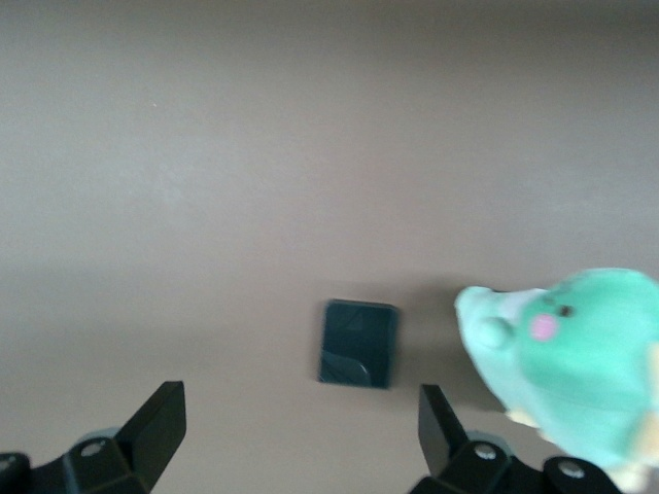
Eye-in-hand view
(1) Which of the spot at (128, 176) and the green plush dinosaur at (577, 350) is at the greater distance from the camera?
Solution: The spot at (128, 176).
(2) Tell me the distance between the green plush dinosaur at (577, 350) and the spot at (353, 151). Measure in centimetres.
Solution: 25.8 cm.
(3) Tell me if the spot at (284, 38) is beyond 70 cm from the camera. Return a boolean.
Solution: False
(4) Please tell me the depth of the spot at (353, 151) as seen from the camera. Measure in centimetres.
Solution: 39.7 cm.
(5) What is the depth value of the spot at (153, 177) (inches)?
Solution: 16.0 in.
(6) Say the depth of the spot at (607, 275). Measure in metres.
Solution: 0.244 m.
